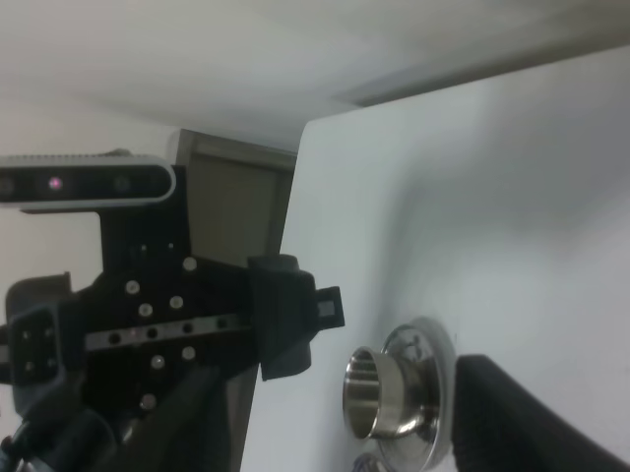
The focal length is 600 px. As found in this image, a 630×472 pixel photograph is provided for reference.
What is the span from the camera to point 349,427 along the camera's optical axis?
385 mm

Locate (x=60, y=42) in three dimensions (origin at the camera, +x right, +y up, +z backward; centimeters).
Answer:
(-25.1, 19.1, -59.3)

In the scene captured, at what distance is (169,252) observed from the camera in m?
0.230

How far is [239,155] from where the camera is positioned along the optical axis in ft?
2.980

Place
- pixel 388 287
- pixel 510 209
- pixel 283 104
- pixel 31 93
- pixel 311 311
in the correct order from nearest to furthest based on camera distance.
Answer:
pixel 311 311, pixel 510 209, pixel 388 287, pixel 283 104, pixel 31 93

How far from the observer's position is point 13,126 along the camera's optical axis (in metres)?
0.846

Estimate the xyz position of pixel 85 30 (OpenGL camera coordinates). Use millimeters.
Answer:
(-209, 187, -547)

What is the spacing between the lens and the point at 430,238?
1.368 ft

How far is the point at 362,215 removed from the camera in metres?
0.540

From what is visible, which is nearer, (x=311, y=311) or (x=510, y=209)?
(x=311, y=311)

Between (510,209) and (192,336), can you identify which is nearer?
(192,336)

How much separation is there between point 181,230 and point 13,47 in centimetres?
52.6

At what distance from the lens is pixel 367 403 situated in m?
0.398

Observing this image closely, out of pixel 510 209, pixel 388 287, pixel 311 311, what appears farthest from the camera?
pixel 388 287

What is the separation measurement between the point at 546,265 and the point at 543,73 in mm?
109

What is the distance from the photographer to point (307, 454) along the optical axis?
22.01 inches

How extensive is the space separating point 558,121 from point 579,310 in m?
0.101

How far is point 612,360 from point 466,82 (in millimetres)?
280

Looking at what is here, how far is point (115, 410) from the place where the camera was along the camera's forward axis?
220mm

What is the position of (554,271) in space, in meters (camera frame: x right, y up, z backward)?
(0.116, -0.017, -0.294)

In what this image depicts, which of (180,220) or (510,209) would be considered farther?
(510,209)

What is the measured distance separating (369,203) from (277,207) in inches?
16.33

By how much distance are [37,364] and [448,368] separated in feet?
0.783
